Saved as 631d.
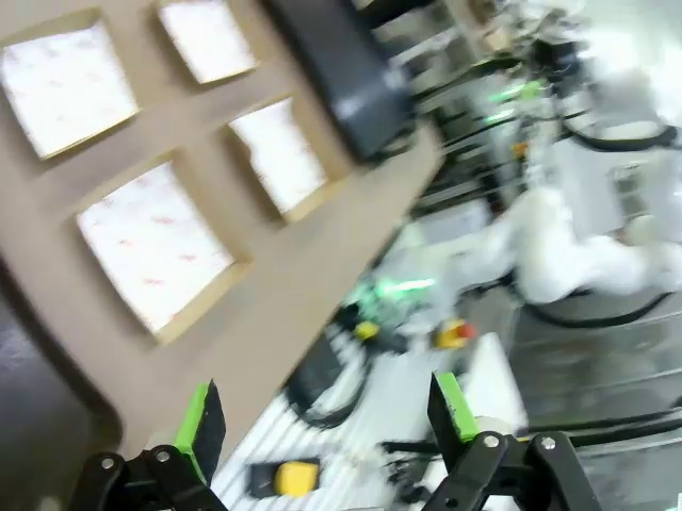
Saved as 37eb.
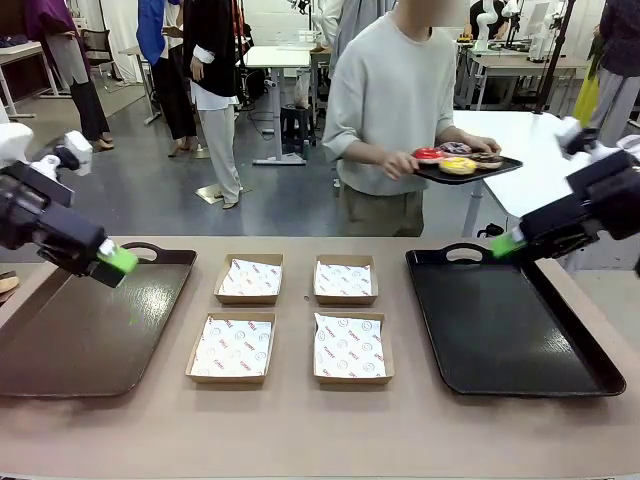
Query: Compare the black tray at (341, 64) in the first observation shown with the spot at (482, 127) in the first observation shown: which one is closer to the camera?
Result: The black tray at (341, 64) in the first observation shown.
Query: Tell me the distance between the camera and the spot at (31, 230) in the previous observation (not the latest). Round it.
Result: 26 centimeters.
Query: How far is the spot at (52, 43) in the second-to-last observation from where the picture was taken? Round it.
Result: Approximately 28 centimeters.
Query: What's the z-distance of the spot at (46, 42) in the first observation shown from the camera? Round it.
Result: Roughly 27 centimeters.
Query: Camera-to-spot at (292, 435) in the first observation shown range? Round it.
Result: 59 centimeters from the camera.
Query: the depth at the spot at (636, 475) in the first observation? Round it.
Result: The depth is 174 centimeters.
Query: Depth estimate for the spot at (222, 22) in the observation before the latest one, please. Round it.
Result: That's 46 centimeters.
